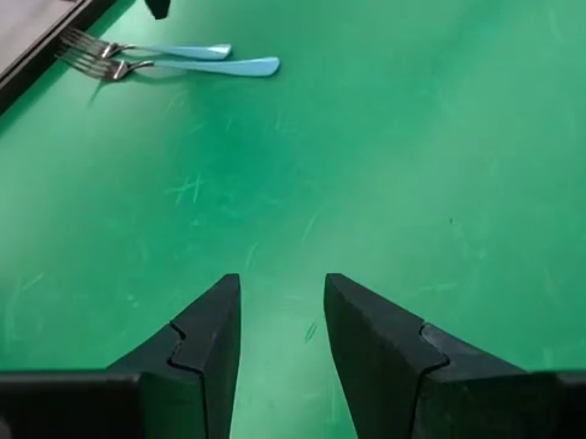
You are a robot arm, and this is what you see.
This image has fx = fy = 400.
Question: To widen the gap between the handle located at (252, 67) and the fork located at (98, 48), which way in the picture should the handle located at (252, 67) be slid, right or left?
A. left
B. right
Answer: B

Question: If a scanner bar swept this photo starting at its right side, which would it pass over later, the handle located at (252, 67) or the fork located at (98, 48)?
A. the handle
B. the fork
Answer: B

